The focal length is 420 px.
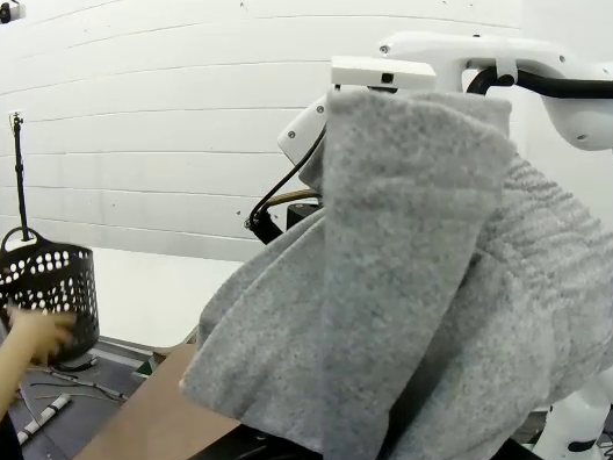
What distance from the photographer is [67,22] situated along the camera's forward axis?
68.89 inches

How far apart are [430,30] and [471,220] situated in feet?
5.656

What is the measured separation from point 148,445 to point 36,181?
6.541 ft

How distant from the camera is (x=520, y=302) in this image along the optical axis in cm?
7.9

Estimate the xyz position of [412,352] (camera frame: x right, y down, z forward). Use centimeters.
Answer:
(2.1, 2.4, 7.7)

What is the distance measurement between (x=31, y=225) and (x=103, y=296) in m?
1.430

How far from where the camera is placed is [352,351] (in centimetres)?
7.8

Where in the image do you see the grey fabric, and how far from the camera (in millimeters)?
(424, 302), 76 millimeters

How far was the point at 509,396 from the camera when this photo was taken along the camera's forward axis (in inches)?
2.89

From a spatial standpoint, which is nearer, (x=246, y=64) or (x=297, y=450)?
(x=297, y=450)

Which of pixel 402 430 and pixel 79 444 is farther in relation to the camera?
pixel 79 444

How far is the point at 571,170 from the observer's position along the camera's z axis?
151.6 cm

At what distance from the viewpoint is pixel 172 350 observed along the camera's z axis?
2.924 feet

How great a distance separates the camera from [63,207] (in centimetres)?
200.8

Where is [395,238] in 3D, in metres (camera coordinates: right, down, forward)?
(0.016, 0.002, 0.075)

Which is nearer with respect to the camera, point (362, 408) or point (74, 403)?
point (362, 408)

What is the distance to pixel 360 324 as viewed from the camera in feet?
0.255

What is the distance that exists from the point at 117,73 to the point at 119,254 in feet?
3.079
